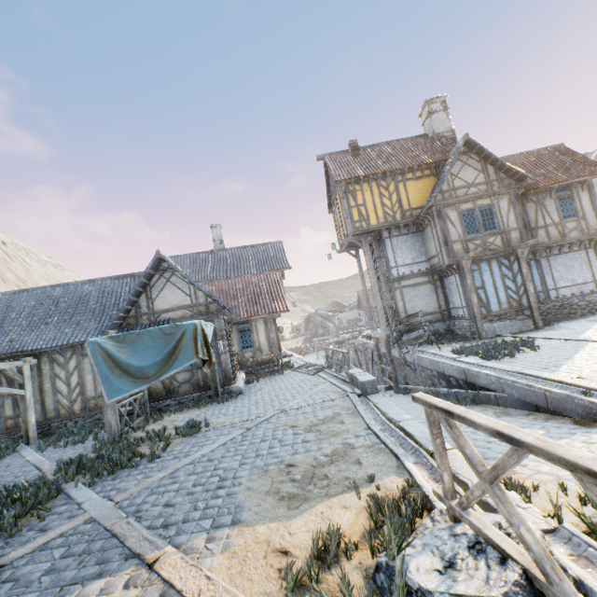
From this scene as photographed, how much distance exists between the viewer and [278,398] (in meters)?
10.3

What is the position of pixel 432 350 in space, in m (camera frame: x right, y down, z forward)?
(5.91, 2.29, 13.18)

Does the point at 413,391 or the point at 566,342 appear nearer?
the point at 566,342

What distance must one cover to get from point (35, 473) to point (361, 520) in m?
8.41

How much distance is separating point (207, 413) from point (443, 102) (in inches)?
873

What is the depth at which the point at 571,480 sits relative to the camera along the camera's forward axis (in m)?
3.55

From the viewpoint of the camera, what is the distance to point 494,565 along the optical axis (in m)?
2.24

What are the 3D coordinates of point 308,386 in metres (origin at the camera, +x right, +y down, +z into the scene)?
(0.37, 3.36, 11.38)

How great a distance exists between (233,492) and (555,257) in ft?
64.3

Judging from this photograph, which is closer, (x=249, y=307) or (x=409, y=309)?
(x=409, y=309)

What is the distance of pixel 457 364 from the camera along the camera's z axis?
10.2 meters

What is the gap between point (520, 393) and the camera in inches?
277

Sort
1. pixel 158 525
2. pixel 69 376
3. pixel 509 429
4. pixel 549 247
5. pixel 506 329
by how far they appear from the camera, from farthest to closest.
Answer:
pixel 549 247, pixel 506 329, pixel 69 376, pixel 158 525, pixel 509 429

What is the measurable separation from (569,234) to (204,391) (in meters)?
19.8

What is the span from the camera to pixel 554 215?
51.9 ft

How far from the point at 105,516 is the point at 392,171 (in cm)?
1823

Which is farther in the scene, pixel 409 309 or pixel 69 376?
pixel 409 309

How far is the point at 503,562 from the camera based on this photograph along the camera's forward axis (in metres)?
2.26

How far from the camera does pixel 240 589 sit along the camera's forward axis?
2.86 metres

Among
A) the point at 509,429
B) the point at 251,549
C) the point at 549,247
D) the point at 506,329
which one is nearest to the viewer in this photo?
the point at 509,429

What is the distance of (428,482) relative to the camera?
12.8ft

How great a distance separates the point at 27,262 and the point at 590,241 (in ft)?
357

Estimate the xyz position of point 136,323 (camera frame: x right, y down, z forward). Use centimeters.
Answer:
(-682, 104, 1257)
